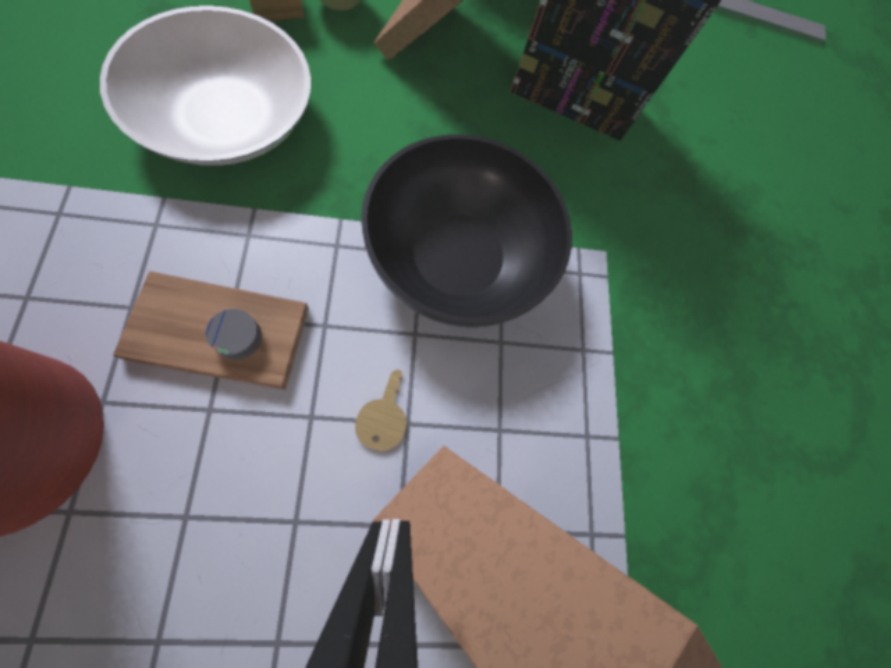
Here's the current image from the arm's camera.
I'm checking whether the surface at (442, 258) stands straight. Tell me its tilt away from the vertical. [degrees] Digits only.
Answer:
90
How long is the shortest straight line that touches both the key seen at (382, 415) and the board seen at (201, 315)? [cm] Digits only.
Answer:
4.1
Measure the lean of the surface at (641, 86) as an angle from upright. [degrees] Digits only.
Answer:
0
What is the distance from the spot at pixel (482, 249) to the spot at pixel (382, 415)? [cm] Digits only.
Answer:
11.9
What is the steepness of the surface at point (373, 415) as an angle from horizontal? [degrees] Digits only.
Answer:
0
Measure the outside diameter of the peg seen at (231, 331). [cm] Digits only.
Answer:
2.4
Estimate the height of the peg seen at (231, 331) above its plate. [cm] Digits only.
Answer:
1.1
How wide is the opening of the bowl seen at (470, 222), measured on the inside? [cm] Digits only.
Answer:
11.0
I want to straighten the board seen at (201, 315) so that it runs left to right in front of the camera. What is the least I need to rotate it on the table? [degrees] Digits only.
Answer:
9
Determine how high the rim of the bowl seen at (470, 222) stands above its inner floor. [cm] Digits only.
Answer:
3.6
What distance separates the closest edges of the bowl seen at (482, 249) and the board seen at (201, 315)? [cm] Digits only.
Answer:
4.3
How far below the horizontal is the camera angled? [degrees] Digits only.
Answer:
71
